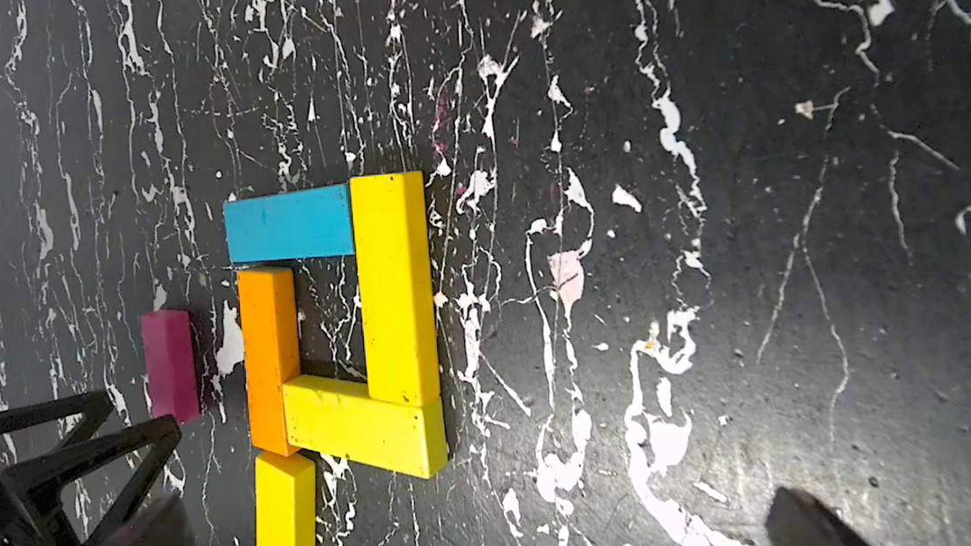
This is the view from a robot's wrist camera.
The off-center distance of the magenta-pink block at column 167, row 339 from the gripper centerline is 18.9 cm to the left.
The approach depth from the fingertips to the teal block at column 296, row 225 is about 17.6 cm.
The remaining forward travel before the fingers are even with the magenta-pink block at column 167, row 339 is 20.9 cm.
Laterally, the yellow block at column 366, row 431 lies away from the gripper tips by 5.5 cm to the left.
The Euclidean distance from the gripper fingertips to the orange block at column 267, row 284 is 22.5 cm.
